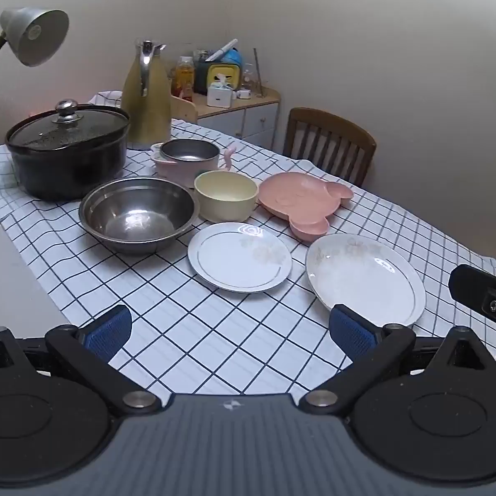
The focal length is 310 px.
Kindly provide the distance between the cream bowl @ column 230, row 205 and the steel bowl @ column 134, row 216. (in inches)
6.7 in
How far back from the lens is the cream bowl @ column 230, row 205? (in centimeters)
49.8 cm
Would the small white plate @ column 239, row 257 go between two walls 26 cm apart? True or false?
True
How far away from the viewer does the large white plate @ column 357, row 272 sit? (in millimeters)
465 mm
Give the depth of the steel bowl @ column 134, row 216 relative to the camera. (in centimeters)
51.9 cm
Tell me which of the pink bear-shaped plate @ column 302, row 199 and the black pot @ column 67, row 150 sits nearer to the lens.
The black pot
